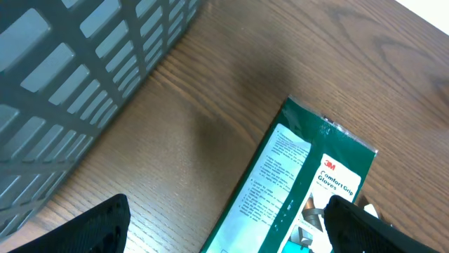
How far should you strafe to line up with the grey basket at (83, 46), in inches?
left 2.9 in
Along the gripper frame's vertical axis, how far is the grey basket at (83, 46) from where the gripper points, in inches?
up 2.3 in
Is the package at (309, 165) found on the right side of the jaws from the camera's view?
yes
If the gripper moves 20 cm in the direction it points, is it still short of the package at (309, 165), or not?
no
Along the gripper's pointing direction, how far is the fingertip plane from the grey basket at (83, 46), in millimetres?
52 mm
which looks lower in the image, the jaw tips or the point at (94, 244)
the point at (94, 244)
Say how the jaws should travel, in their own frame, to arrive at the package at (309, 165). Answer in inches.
right 4.1 in, down 3.7 in, forward 6.3 in
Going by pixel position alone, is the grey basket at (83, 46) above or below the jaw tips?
above
